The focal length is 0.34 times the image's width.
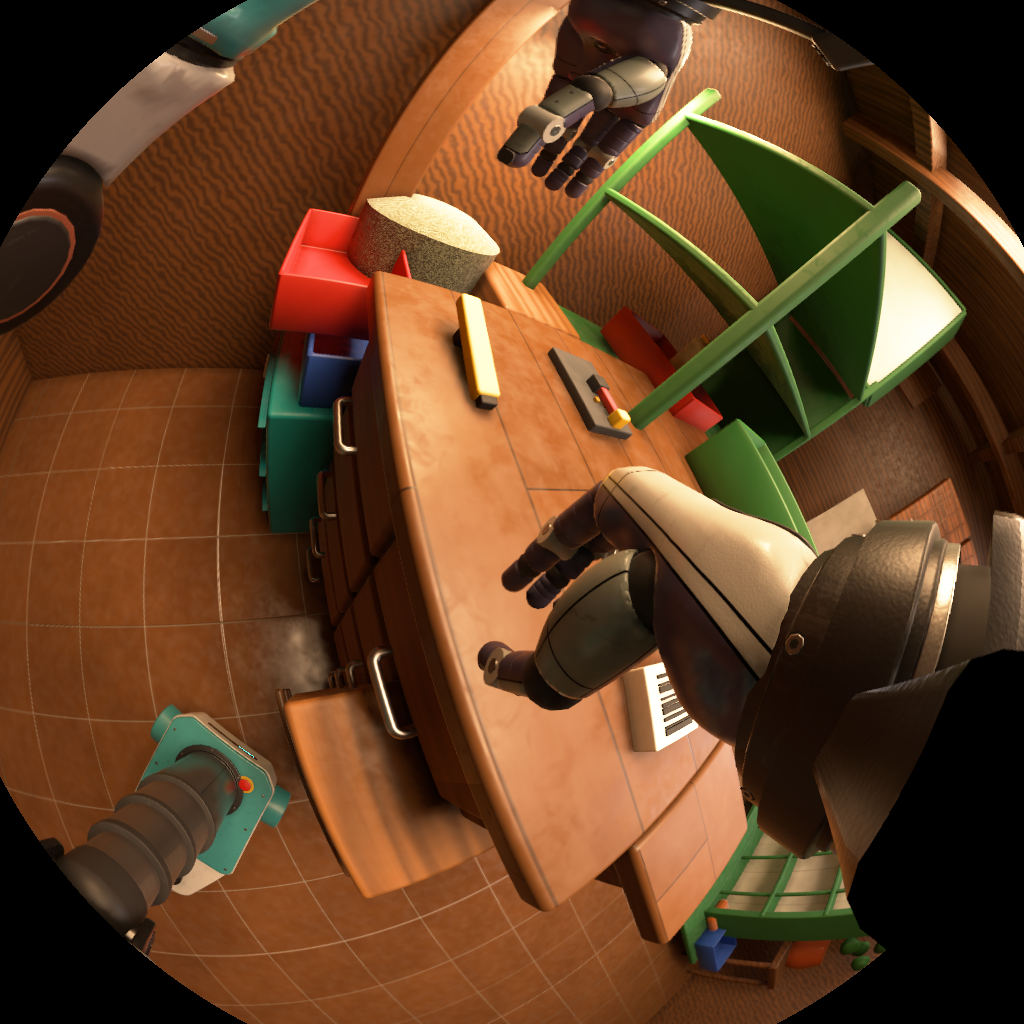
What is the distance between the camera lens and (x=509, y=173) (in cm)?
83.6

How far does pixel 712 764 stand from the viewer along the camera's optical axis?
36.8 cm

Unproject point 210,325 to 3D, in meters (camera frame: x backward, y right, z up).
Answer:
(-0.909, -1.259, 0.779)

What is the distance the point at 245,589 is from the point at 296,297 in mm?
910

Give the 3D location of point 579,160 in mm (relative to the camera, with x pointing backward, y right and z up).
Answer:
(-159, 50, 259)

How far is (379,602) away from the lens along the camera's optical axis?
50.6 centimetres

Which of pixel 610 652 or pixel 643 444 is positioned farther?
pixel 643 444

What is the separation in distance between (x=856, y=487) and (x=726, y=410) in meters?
2.07

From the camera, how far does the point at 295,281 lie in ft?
1.43

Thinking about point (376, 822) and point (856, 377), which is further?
point (856, 377)

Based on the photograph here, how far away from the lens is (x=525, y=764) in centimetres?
24.7

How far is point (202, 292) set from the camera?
30.14 inches

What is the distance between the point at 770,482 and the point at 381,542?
0.80 m

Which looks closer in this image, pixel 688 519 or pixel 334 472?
pixel 688 519

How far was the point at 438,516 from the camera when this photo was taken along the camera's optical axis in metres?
0.32

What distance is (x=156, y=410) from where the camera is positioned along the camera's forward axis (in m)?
0.86

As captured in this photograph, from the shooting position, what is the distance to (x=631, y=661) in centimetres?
8.0

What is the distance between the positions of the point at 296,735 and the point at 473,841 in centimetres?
31.1

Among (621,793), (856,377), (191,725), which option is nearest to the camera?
(621,793)

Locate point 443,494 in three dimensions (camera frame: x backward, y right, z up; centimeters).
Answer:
(-33.9, -6.8, 1.7)

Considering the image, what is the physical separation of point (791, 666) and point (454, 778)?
42.9 centimetres

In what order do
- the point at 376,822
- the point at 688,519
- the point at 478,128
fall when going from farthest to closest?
the point at 478,128 → the point at 376,822 → the point at 688,519

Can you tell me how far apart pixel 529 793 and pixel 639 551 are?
0.906ft
